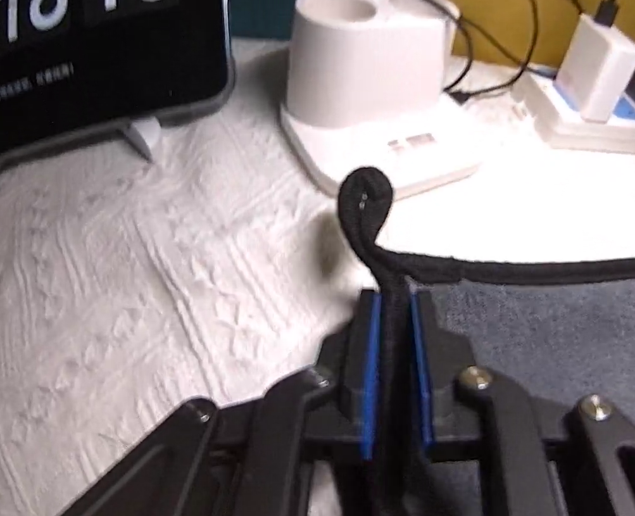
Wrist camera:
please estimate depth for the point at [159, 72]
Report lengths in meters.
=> 0.186 m.
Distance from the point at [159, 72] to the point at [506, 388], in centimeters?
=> 21.4 cm.
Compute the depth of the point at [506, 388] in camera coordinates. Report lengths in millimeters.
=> 69 mm.
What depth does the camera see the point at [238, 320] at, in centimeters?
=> 14.5 cm.
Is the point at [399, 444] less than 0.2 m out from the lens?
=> Yes.
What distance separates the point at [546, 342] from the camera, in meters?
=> 0.121 m.
